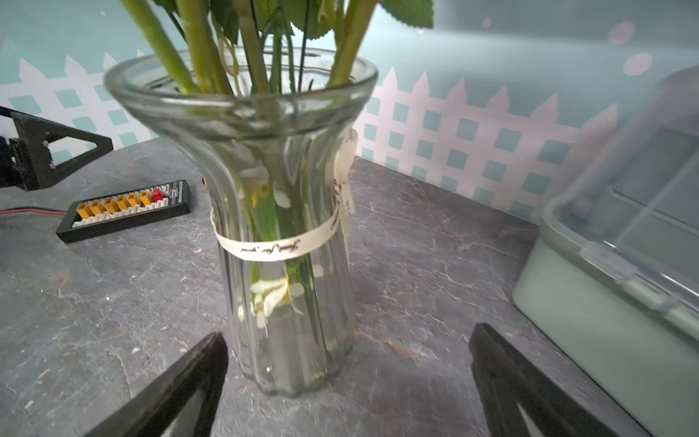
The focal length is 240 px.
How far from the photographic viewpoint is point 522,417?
0.230 ft

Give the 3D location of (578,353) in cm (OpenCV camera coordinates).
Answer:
(20.2, 11.4, 21.1)

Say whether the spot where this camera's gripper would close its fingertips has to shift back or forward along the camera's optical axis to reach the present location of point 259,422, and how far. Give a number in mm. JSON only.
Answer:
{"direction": "forward", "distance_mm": 90}

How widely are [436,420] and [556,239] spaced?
0.529 feet

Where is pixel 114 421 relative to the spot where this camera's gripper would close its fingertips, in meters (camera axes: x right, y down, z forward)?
(-0.059, -0.001, -0.033)

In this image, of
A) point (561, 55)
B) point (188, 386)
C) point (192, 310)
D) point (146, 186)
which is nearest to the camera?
point (188, 386)

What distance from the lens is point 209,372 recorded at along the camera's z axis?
0.09 m

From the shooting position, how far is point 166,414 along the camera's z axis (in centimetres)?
7.1

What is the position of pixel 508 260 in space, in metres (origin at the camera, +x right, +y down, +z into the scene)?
(0.210, 0.058, 0.311)

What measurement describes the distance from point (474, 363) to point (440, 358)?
0.15m

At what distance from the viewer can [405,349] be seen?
0.23 meters

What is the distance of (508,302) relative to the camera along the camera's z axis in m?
0.27

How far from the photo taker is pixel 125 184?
1.382ft

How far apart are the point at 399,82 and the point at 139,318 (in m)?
0.49

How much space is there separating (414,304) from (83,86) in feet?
2.42

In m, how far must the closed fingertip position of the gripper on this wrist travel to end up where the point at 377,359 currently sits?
0.15

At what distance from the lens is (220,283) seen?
27.6cm

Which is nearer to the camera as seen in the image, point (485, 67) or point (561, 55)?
point (561, 55)

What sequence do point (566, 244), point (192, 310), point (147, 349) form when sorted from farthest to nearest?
point (192, 310)
point (147, 349)
point (566, 244)

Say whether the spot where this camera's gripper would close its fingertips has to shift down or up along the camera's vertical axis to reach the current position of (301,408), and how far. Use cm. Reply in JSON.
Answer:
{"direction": "down", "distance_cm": 9.4}

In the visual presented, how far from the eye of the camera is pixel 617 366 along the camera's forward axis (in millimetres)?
186

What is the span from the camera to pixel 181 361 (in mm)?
81

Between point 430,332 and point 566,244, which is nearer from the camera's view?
point 566,244

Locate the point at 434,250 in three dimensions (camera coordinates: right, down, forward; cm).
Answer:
(11.9, 4.7, 32.2)

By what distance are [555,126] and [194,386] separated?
1.514 feet

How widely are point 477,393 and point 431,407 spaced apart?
0.04 meters

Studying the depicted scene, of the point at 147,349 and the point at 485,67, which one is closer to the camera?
the point at 147,349
